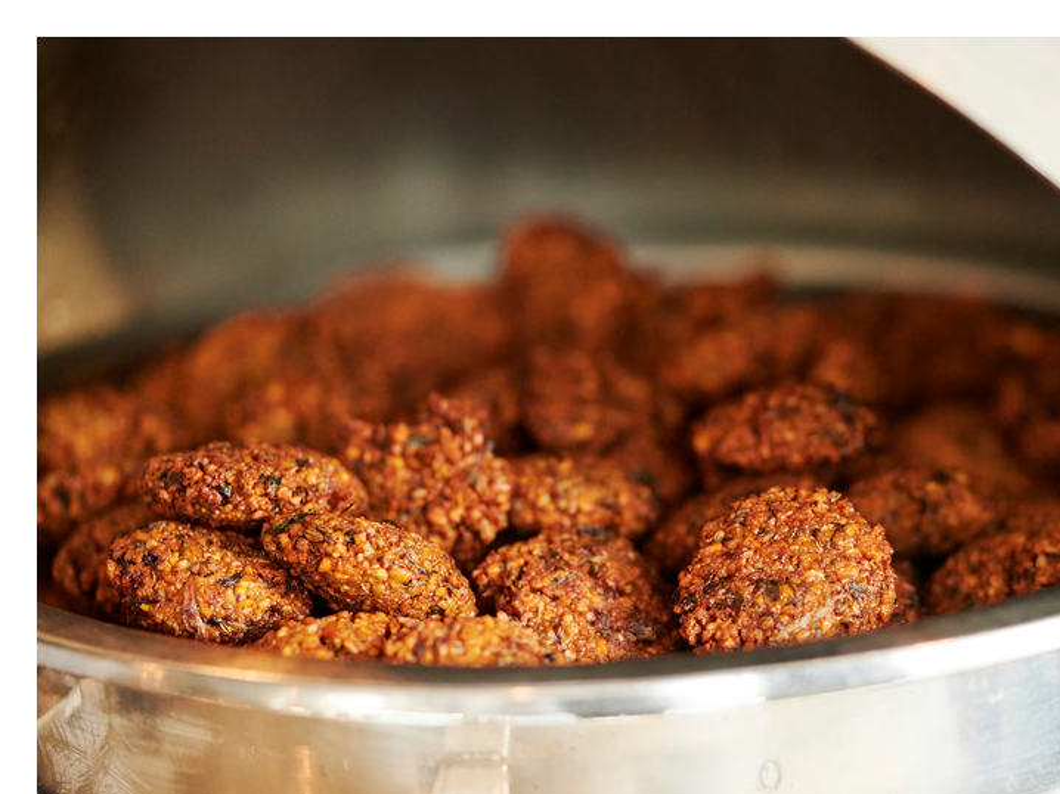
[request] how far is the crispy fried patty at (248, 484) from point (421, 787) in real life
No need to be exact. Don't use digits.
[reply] Ten centimetres
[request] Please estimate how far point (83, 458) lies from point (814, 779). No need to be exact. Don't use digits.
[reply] Twenty-five centimetres
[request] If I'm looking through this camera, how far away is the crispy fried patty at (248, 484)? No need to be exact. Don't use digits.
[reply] Forty-eight centimetres
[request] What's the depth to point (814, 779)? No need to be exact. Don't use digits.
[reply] Forty-three centimetres
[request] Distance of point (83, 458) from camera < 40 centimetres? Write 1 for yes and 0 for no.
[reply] 0
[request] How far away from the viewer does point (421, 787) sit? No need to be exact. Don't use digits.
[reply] Forty-two centimetres
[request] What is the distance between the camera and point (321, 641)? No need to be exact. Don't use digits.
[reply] Forty-five centimetres
